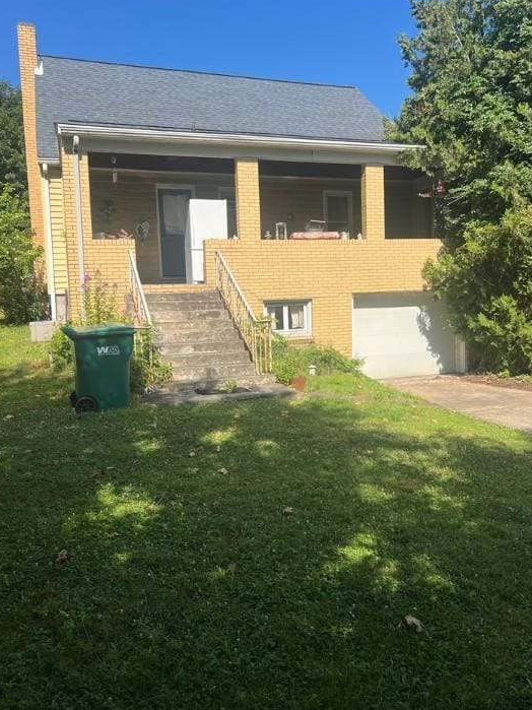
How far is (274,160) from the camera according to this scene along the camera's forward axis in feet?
39.0

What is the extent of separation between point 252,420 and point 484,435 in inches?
106

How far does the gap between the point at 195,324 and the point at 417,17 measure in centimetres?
1257

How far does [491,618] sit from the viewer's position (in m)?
2.89

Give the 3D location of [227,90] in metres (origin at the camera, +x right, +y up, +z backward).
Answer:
(-1.04, 7.23, -15.81)

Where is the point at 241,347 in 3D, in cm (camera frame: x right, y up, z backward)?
(-40, 12, -935)

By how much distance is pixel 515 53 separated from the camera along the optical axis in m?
11.4

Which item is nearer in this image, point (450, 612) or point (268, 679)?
point (268, 679)

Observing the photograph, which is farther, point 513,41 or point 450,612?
point 513,41

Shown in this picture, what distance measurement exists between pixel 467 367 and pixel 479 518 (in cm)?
947

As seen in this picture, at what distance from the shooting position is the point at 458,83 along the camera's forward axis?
12.1 meters

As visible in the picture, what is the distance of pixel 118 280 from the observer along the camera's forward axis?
1050 centimetres

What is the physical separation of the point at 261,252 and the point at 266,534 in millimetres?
8201

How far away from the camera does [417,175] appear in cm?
1470

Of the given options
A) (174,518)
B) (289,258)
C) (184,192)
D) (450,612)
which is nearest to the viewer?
(450,612)

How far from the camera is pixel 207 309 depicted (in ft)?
33.3

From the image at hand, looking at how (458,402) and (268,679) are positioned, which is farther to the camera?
(458,402)

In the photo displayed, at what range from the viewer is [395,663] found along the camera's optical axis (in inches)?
100

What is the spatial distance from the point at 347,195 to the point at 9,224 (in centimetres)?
856

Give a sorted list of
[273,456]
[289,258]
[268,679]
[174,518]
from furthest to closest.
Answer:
[289,258], [273,456], [174,518], [268,679]

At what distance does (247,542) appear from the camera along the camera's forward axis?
3517 millimetres

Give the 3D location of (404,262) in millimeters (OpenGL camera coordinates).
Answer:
(2940, 1962, -12297)

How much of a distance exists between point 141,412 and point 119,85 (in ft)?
36.5
